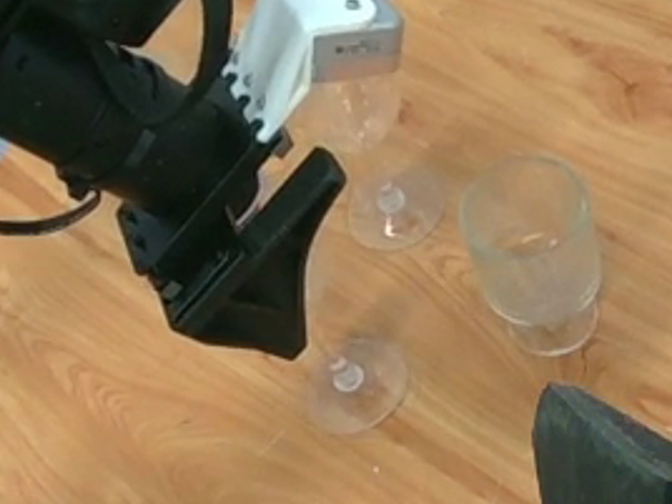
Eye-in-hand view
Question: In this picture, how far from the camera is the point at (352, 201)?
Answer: 75.8 cm

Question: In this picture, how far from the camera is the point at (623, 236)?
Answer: 68.0 cm

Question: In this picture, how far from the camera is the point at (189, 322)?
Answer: 45.9 cm

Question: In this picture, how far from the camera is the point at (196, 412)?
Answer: 69.8 cm

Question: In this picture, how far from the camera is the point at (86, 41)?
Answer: 40.4 cm

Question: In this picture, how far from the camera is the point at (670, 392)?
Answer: 61.4 cm

